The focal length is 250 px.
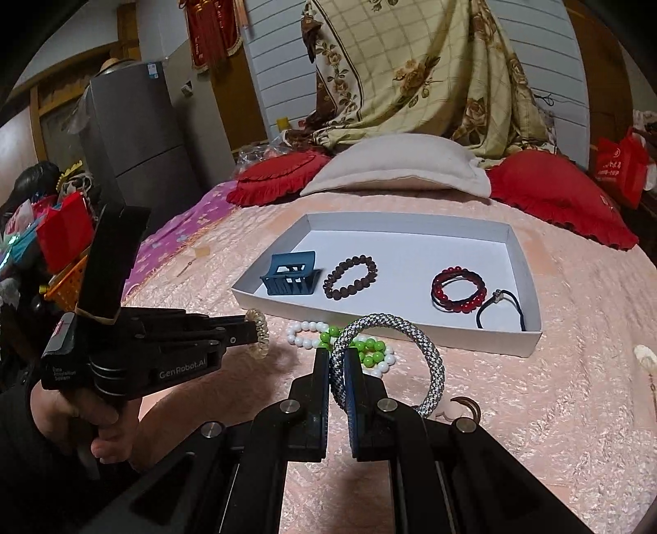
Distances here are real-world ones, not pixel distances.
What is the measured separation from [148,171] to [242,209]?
3.371 feet

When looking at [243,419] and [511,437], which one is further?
[243,419]

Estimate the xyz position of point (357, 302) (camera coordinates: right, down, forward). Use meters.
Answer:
(0.029, 0.011, 0.276)

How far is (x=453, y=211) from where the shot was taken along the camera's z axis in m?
0.40

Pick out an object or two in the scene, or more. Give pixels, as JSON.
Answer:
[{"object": "silver mesh bangle", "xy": [427, 349]}]

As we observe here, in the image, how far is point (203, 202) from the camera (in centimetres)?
83.0

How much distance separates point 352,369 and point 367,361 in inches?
4.44

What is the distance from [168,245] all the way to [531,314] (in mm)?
787

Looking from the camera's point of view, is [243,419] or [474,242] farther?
[474,242]

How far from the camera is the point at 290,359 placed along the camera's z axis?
23.6 centimetres

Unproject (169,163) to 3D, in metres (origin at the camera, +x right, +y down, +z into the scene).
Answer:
(-0.993, -0.792, 1.176)

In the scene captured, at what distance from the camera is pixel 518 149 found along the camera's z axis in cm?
69.0

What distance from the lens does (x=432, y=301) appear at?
25.3 centimetres

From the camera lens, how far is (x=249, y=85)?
104.8cm

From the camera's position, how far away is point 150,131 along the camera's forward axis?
97.6 cm

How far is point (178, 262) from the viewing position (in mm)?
481

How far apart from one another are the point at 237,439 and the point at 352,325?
8.8cm

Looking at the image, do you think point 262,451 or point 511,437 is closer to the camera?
point 262,451
